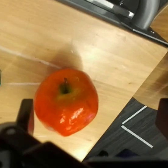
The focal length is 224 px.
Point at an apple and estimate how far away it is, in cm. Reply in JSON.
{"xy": [65, 102], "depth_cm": 24.2}
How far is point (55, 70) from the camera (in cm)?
29.2
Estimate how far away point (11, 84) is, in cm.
29.4
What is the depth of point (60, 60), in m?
0.28
